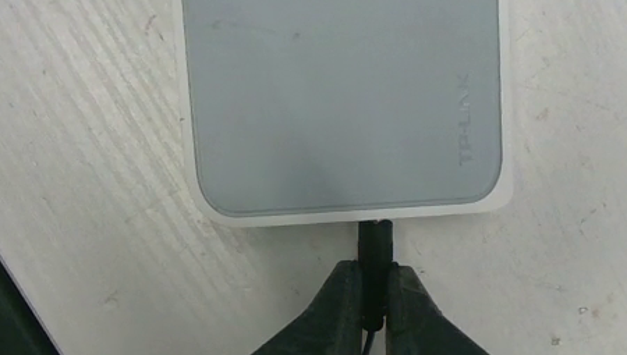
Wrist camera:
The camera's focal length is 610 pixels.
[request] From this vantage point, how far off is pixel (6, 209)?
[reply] 15.2 cm.
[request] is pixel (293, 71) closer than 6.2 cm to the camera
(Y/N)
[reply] N.
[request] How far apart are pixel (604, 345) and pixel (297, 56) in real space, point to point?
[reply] 11.0 cm.
